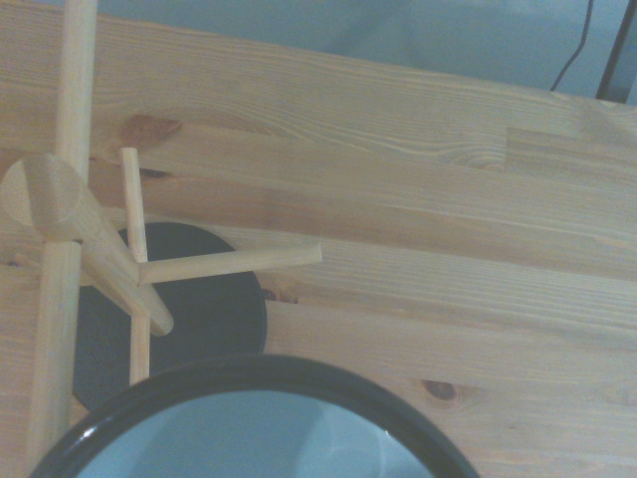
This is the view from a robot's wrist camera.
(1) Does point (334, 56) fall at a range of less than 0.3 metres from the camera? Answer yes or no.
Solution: no
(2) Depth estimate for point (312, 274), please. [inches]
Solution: 19.3 inches
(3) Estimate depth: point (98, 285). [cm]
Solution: 23.6 centimetres
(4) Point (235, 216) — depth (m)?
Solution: 0.495 metres
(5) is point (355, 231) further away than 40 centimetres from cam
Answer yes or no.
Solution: yes
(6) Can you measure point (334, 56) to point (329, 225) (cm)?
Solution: 15.7 centimetres
